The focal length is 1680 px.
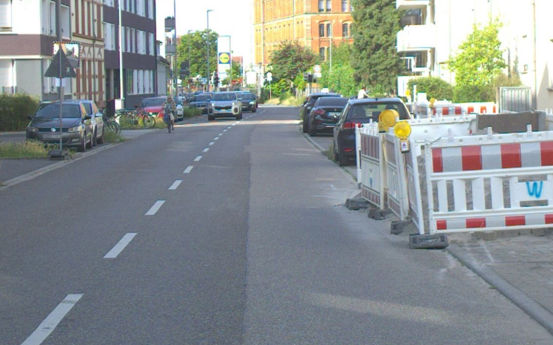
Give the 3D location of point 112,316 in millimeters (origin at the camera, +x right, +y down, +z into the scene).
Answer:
(-1143, 998, 11719)

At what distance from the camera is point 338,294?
13065 mm

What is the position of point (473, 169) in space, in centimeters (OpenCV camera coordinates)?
(202, -3, 1716)

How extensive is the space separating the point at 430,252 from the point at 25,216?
703cm

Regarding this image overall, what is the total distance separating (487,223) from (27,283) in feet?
17.4

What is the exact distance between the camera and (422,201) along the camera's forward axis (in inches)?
754

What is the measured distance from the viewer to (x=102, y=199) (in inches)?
981

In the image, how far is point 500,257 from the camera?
15790mm

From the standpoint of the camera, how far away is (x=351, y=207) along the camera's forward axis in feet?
76.0

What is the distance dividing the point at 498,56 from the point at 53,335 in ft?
158

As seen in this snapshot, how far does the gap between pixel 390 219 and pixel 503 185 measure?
1.54m

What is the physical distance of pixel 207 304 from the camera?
12.3 metres

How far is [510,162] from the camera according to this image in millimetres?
17160

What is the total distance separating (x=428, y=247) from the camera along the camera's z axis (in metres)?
17.1

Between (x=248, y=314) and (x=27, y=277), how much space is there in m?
3.30

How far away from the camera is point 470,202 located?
67.7 feet

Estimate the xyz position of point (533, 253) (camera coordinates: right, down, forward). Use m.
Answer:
(2.47, 0.77, 16.15)

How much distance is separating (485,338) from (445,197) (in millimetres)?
9983
